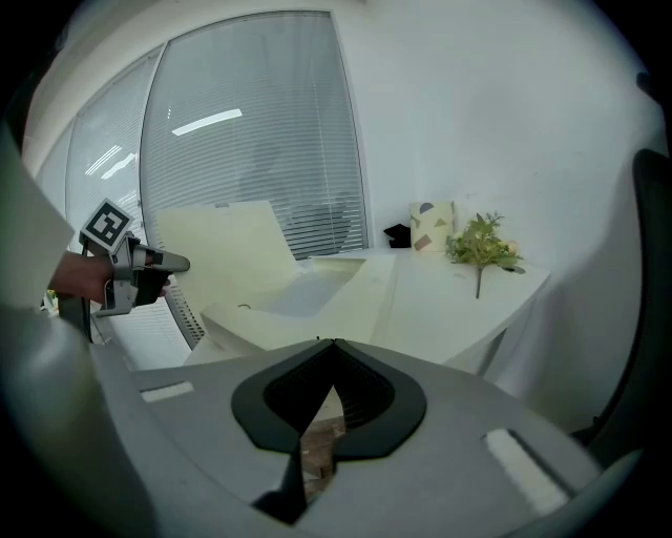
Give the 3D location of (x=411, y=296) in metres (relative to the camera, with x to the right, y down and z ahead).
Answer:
(0.141, 0.061, 0.282)

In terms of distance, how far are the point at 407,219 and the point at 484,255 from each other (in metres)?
0.44

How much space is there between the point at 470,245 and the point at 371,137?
2.003 ft

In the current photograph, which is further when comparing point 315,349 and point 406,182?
point 406,182

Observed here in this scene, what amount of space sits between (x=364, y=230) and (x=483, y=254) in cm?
48.9

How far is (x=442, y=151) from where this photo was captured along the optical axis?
49.4 centimetres

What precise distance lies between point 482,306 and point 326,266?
1.170 feet

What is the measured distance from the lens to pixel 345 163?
643 millimetres

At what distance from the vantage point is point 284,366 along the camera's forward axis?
6.8cm

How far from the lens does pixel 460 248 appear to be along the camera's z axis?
15.60 inches

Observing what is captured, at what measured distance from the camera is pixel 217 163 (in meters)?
0.53

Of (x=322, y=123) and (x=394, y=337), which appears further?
(x=322, y=123)

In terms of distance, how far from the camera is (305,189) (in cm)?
64.1

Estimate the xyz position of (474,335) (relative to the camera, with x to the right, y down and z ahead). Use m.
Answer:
(0.177, 0.091, 0.157)

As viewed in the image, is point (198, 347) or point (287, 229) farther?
point (287, 229)

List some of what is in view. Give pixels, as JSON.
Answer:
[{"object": "folder", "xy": [306, 294]}]

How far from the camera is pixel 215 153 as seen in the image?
1.674 feet

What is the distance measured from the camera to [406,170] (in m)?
0.66
